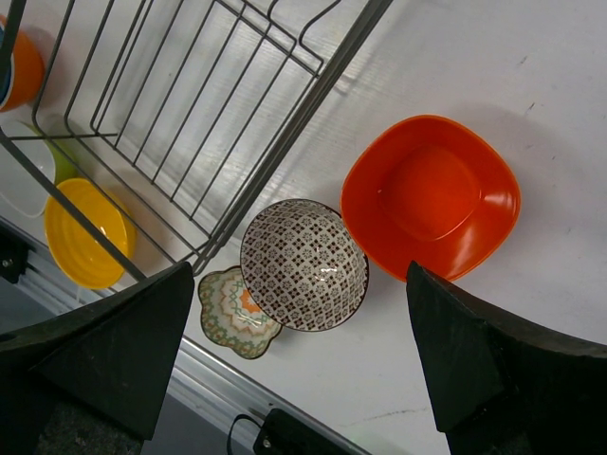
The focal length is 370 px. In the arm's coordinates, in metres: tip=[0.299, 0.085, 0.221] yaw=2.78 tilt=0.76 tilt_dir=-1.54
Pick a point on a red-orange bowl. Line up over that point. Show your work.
Red-orange bowl: pixel (432, 194)
Spot straight below the gripper: (384, 207)
Gap right in the image ≈ 0.040 m
Gap up in the image ≈ 0.012 m
Image right, in the arm's axes = (cos(yaw), sin(yaw)) = (cos(2.78), sin(2.78)) = (-0.935, 0.354)
Image up, in the arm's axes = (-sin(yaw), cos(yaw)) = (-0.354, -0.935)
Move = gap right × image right + gap up × image up = 0.040 × (-0.935, 0.354) + 0.012 × (-0.354, -0.935) = (-0.042, 0.003) m
Target = tip + move = (0.299, 0.085) + (-0.042, 0.003) = (0.257, 0.088) m
Distance to move = √((-0.042)² + 0.003²) = 0.042 m
Already lined up (within 0.02 m)? 0.042 ≥ 0.02, so no
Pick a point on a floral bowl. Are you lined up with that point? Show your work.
Floral bowl: pixel (237, 313)
Spot straight below the gripper: (384, 207)
Gap right in the image ≈ -0.157 m
Gap up in the image ≈ -0.125 m
Image right, in the arm's axes = (cos(yaw), sin(yaw)) = (cos(2.78), sin(2.78)) = (-0.935, 0.354)
Image up, in the arm's axes = (-sin(yaw), cos(yaw)) = (-0.354, -0.935)
Move = gap right × image right + gap up × image up = -0.157 × (-0.935, 0.354) + (-0.125) × (-0.354, -0.935) = (0.191, 0.061) m
Target = tip + move = (0.299, 0.085) + (0.191, 0.061) = (0.490, 0.146) m
Distance to move = √(0.191² + 0.061²) = 0.201 m
Lined up (within 0.02 m)? 0.201 ≥ 0.02, so no
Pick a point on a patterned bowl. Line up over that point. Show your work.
Patterned bowl: pixel (303, 265)
Spot straight below the gripper: (384, 207)
Gap right in the image ≈ -0.068 m
Gap up in the image ≈ -0.055 m
Image right, in the arm's axes = (cos(yaw), sin(yaw)) = (cos(2.78), sin(2.78)) = (-0.935, 0.354)
Image up, in the arm's axes = (-sin(yaw), cos(yaw)) = (-0.354, -0.935)
Move = gap right × image right + gap up × image up = -0.068 × (-0.935, 0.354) + (-0.055) × (-0.354, -0.935) = (0.083, 0.027) m
Target = tip + move = (0.299, 0.085) + (0.083, 0.027) = (0.382, 0.112) m
Distance to move = √(0.083² + 0.027²) = 0.087 m
Already lined up (within 0.02 m)? 0.087 ≥ 0.02, so no
